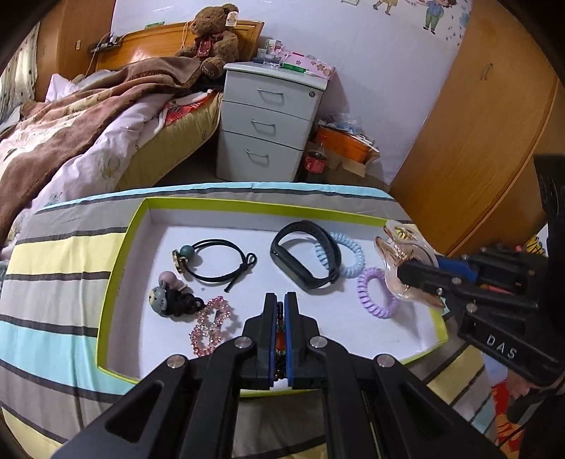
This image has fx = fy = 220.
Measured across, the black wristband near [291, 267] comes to 6.7 centimeters.
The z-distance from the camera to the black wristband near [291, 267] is 17.6 centimeters.
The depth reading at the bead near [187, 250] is 16.6 centimeters.
